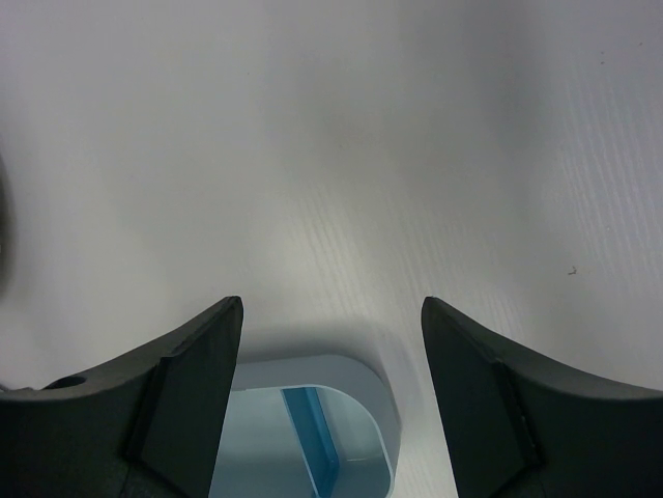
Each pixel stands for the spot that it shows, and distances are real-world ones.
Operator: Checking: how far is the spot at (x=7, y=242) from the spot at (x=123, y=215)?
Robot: 13.1 centimeters.
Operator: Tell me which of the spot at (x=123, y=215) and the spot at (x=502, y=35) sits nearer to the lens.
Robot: The spot at (x=502, y=35).
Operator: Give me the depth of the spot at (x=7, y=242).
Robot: 34.0 centimeters.
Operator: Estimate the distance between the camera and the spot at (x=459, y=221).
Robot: 22.8 centimeters.
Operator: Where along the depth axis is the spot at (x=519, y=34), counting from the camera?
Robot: 19.3 centimeters.
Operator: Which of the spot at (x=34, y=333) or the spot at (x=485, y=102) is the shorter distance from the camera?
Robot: The spot at (x=485, y=102).
